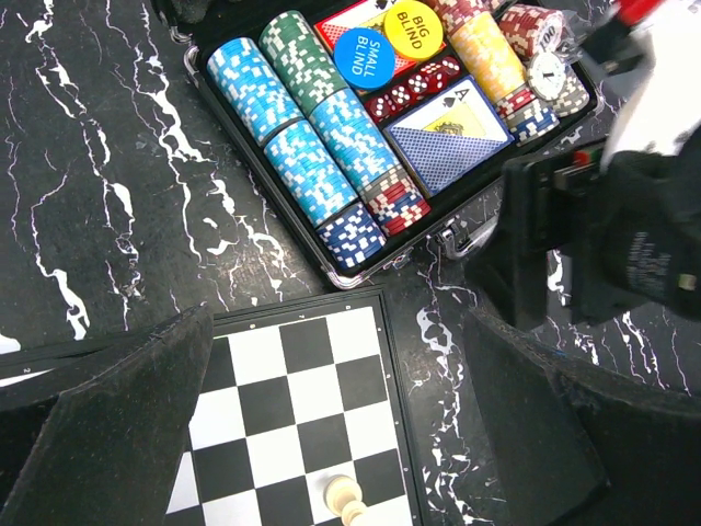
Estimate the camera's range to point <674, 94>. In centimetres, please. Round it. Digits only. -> 19
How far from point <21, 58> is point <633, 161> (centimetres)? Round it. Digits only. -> 40
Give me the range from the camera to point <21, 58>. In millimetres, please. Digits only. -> 308
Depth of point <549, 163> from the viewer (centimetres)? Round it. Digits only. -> 20
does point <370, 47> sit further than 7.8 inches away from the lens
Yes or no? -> yes
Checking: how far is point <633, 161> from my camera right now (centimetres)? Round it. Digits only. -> 19
